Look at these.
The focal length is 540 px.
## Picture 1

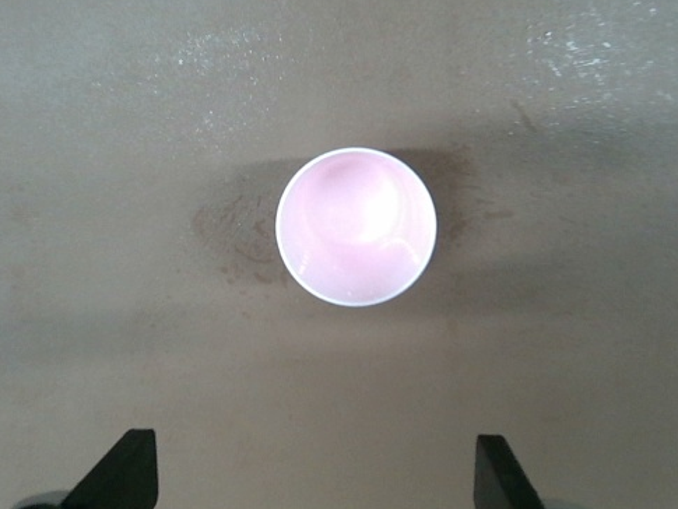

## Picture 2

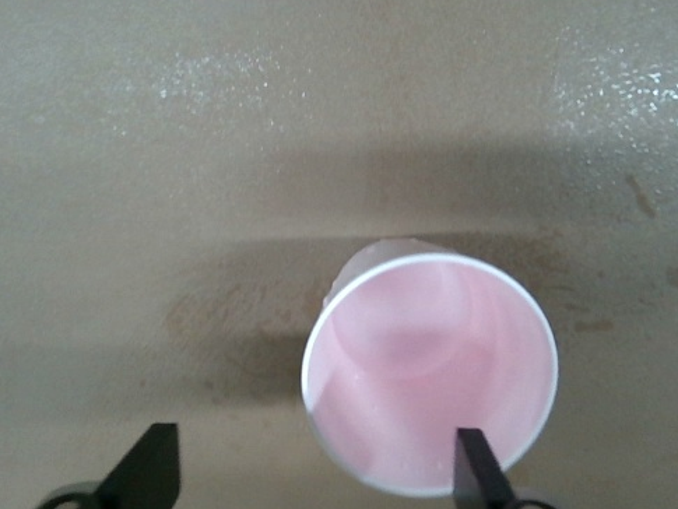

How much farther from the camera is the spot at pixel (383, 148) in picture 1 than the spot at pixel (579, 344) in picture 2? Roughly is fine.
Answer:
83 mm
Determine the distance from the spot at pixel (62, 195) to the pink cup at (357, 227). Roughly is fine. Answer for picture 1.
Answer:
184 mm
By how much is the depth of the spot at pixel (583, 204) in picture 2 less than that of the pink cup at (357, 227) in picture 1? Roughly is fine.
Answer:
101 mm
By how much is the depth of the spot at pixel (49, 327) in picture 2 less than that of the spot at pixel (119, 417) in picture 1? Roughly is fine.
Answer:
141 mm
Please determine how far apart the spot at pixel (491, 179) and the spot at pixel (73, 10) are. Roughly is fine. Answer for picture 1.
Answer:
263 mm
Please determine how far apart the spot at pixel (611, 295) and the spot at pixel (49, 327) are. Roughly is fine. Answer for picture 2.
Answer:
252 mm
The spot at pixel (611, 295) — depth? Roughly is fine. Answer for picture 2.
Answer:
242 mm
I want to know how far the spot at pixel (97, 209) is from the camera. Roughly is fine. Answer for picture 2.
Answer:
229 mm
